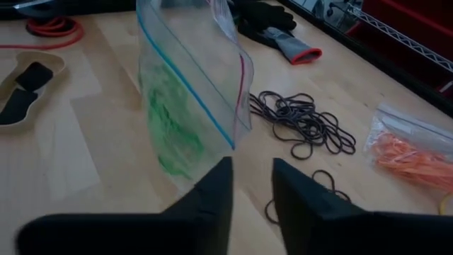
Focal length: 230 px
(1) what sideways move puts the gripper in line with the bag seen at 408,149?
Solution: right: 25.2 cm
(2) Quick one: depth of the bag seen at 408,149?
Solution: 33.5 cm
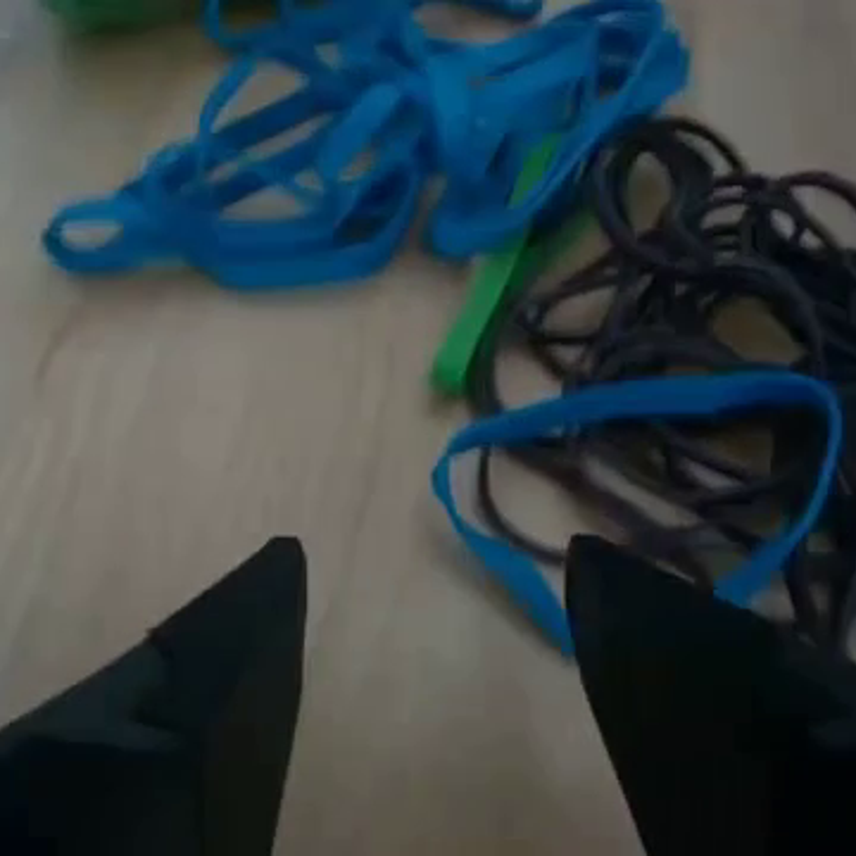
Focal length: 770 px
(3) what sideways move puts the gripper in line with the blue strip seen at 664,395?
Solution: right: 4.2 cm
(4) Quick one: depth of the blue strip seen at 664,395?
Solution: 14.1 cm
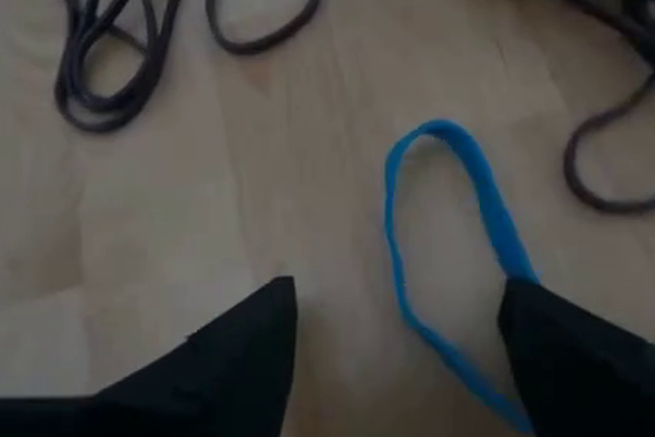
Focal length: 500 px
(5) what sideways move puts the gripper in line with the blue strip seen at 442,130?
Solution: right: 1.2 cm
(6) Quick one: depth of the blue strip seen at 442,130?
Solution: 11.9 cm
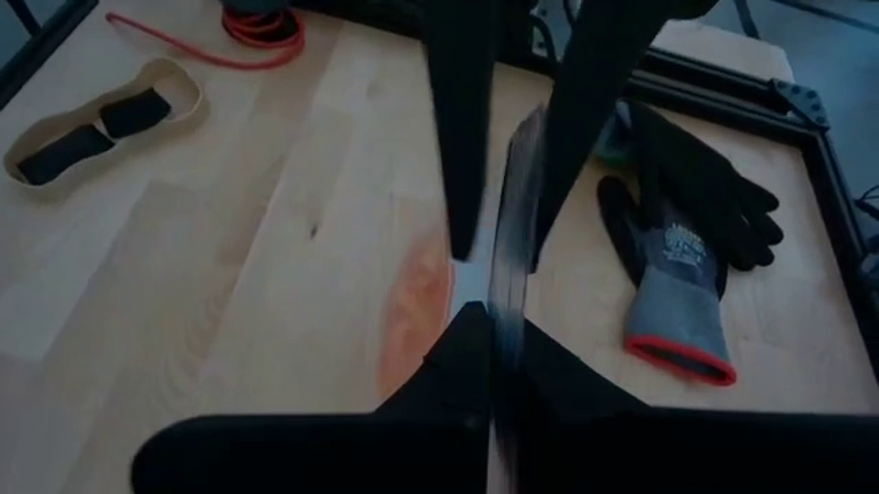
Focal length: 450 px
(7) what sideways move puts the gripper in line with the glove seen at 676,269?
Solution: right: 18.0 cm
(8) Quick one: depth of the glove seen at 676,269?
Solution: 36.5 cm
